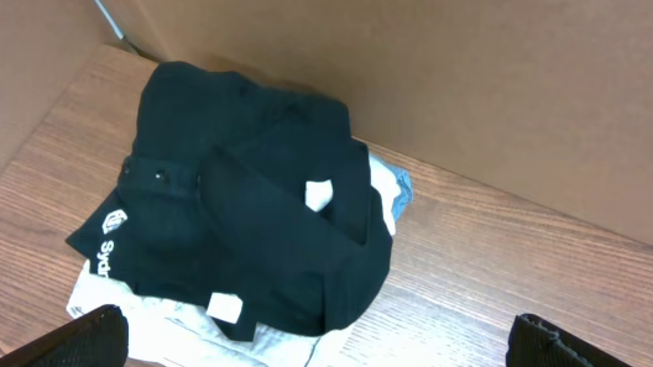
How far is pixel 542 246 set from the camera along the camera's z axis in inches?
19.26

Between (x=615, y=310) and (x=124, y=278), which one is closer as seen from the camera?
(x=124, y=278)

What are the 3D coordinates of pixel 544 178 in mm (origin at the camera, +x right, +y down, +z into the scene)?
(239, -5, 442)

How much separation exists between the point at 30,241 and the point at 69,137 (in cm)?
13.6

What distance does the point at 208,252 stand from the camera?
0.331 m

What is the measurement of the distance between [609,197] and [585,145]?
0.105 meters

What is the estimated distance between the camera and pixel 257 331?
0.346 m

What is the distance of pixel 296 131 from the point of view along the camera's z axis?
380 millimetres

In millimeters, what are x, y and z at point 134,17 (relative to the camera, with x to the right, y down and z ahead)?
(-229, -198, 473)

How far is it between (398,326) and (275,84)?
0.312 meters

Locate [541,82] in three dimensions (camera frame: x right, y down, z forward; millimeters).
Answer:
(165, -78, 311)

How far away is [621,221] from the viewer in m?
0.468

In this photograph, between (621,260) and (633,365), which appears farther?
(621,260)

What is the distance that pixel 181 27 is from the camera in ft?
1.429

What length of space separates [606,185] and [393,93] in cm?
23.7

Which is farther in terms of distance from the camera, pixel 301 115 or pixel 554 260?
pixel 554 260

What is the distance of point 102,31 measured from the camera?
0.545 meters

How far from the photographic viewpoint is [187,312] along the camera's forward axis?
1.164 feet

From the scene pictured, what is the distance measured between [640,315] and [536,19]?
1.313 feet

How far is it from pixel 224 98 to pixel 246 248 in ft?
0.476

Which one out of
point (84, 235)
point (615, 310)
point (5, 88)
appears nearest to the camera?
point (84, 235)

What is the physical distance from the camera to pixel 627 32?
247mm

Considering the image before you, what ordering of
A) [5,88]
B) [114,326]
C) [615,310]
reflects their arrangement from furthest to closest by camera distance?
1. [615,310]
2. [5,88]
3. [114,326]
